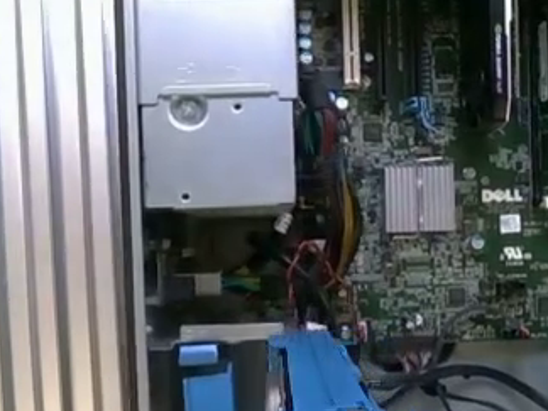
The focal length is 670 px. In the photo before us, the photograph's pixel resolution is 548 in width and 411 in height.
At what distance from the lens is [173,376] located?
29.5 centimetres

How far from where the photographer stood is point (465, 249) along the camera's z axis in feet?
1.450

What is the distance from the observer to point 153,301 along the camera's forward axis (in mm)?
296

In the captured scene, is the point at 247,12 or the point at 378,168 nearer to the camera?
the point at 247,12

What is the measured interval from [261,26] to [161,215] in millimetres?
94

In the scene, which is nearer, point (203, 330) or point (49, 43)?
point (203, 330)

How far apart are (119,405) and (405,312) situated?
20.3cm

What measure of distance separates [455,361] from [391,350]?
0.047 m

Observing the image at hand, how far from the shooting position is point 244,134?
28.9cm

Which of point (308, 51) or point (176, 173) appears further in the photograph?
point (308, 51)

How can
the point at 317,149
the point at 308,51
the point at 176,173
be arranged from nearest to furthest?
the point at 176,173
the point at 317,149
the point at 308,51

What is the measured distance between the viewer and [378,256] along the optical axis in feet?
1.441

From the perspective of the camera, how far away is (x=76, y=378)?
445 mm

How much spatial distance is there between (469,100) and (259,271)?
167 mm

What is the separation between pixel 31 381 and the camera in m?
0.442

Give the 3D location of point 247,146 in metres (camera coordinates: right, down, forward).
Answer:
(-0.011, -0.025, 0.289)

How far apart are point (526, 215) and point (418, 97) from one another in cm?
10.7

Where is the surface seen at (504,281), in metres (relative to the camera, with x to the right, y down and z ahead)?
(0.152, 0.050, 0.440)

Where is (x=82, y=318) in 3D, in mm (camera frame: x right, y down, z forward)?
(-130, 77, 448)

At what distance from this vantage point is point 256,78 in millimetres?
290

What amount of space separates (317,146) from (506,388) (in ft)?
0.720

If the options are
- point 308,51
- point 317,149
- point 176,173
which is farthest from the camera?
point 308,51

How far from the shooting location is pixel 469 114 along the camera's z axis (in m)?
0.419
